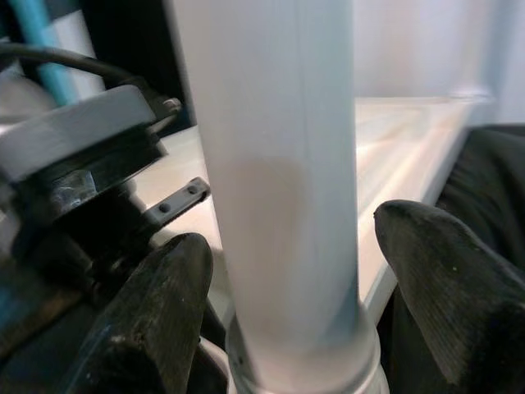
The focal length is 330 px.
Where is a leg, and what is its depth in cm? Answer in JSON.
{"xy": [270, 165], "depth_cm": 8.0}
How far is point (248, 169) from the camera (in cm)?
8.0
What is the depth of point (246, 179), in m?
0.081
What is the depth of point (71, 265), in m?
0.111
